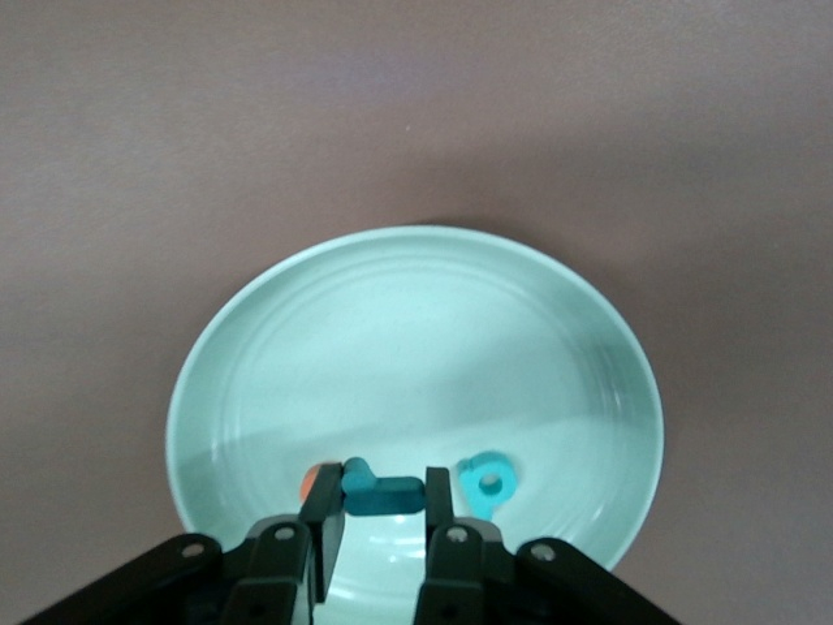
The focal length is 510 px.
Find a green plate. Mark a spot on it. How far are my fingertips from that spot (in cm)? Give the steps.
Where the fingertips would meet: pixel (386, 497), depth ≈ 16.4 cm
Green plate: pixel (409, 348), depth ≈ 21.0 cm
Forward = object depth - fingertip depth = 21.0 - 16.4 = 4.6 cm
Right of the fingertips ≈ 0.6 cm
Down from the fingertips ≈ -4.6 cm
Total distance = sqrt(forward^2 + right^2 + down^2) = sqrt(4.6^2 + 0.6^2 + (-4.6)^2) = 6.5 cm
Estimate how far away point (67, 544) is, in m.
0.242
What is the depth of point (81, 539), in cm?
24.2
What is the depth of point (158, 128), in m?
0.187
